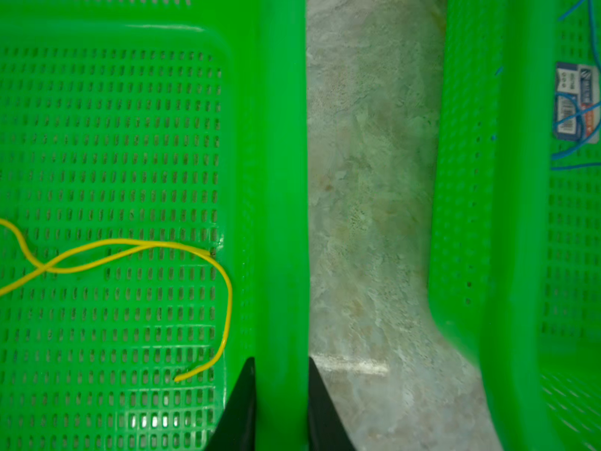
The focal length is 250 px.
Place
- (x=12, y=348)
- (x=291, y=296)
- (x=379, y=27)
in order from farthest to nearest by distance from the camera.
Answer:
(x=379, y=27) → (x=12, y=348) → (x=291, y=296)

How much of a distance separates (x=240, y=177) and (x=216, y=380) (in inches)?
4.89

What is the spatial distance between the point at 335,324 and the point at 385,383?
0.051 metres

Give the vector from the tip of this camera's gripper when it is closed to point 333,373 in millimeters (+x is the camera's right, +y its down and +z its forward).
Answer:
(28, 43, 80)

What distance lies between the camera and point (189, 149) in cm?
16.9

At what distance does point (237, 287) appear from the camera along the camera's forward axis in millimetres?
165

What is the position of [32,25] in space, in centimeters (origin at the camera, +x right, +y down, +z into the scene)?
(-18.1, -12.6, 15.8)

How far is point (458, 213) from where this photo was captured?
144 millimetres

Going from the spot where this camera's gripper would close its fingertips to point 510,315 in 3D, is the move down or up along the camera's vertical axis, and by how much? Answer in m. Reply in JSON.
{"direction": "up", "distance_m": 0.023}

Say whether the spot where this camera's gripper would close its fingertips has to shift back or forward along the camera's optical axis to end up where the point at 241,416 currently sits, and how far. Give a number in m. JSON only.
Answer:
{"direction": "back", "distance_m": 0.028}

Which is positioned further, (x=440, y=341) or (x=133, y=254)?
(x=440, y=341)

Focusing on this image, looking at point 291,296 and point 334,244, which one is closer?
point 291,296

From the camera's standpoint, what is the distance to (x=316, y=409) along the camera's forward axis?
70 mm

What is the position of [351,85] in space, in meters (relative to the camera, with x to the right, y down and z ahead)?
(0.037, -0.098, 0.192)

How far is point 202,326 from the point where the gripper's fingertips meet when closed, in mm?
90

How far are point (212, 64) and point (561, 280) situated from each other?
0.943 feet

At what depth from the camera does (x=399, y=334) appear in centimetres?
18.3

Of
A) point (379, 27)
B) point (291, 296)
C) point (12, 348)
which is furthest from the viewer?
point (379, 27)

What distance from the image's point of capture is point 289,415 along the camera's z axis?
0.219 feet

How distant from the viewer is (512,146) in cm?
9.8

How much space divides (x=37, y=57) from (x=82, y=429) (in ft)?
0.756

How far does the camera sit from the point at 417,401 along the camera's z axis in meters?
0.180

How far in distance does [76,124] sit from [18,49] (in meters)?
0.062

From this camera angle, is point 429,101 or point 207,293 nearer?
point 207,293

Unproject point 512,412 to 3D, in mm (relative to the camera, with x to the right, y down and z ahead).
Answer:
(68, 56, 87)

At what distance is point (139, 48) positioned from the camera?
0.168 m

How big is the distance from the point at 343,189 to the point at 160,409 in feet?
0.599
